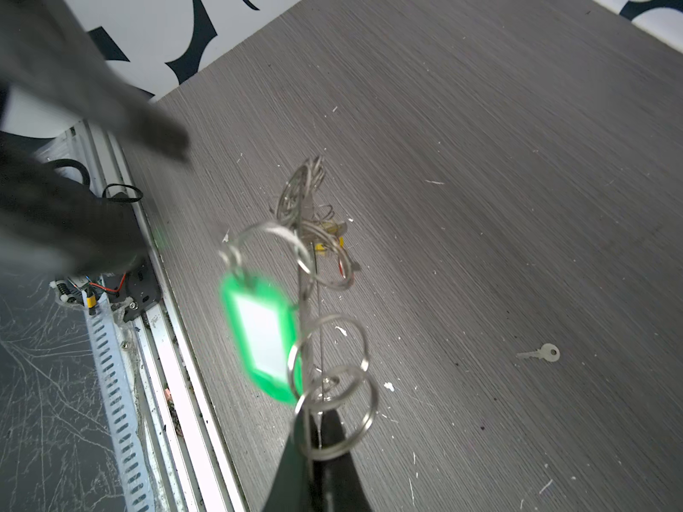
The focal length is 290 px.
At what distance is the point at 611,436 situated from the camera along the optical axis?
283 mm

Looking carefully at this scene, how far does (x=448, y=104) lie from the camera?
418 mm

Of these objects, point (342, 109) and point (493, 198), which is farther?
point (342, 109)

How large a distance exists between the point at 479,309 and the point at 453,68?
0.328 metres

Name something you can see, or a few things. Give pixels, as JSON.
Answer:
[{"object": "green tag", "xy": [262, 337]}, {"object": "yellow tag", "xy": [331, 241]}]

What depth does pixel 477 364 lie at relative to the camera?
12.34 inches

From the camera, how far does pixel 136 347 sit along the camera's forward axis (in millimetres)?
359

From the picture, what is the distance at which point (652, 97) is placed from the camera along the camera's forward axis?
38.3 cm

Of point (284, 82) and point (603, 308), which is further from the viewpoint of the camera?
point (284, 82)

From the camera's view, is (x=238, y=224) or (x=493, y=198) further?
(x=238, y=224)

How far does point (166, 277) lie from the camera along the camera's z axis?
1.292 feet

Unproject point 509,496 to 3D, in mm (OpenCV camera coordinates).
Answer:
(154, 208, 277)

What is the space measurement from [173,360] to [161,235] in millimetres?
177

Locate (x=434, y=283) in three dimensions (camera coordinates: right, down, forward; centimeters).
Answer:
(10.6, 3.1, 34.5)

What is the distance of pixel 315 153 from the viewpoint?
0.422m

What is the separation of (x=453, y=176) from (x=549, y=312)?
18.1 centimetres

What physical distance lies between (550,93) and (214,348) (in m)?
0.536

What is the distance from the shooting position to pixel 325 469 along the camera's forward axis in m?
0.065
